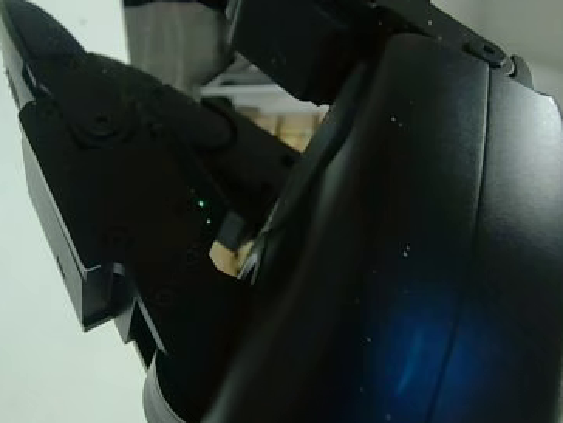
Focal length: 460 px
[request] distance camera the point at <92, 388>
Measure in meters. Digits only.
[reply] 0.432
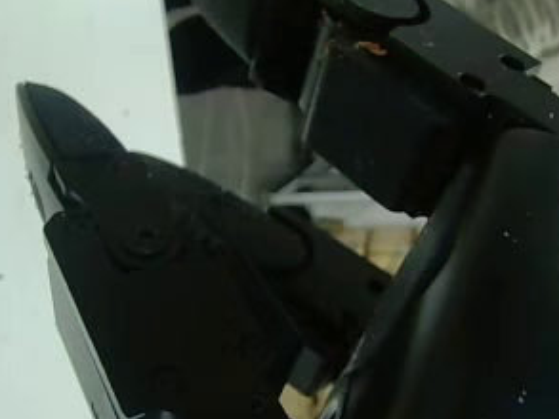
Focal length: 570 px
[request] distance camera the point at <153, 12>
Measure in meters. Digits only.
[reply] 0.460
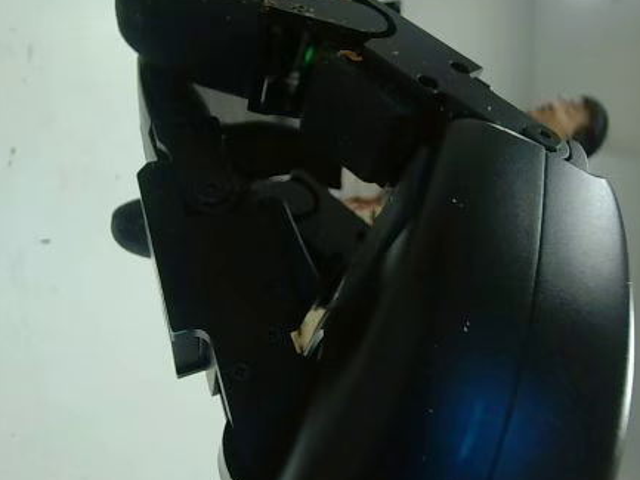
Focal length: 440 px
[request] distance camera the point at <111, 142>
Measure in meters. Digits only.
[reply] 0.351
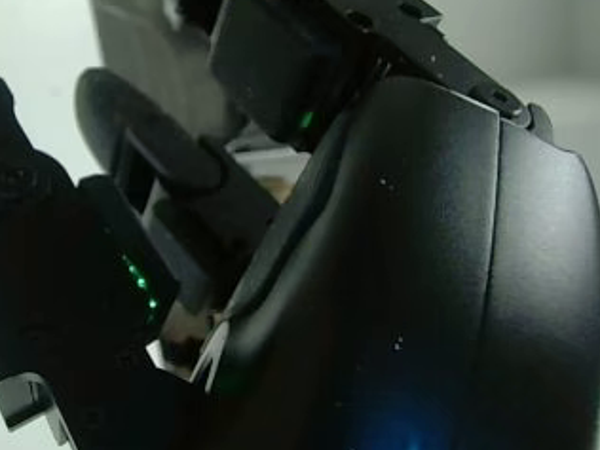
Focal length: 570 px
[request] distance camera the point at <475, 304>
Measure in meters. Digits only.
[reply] 0.066
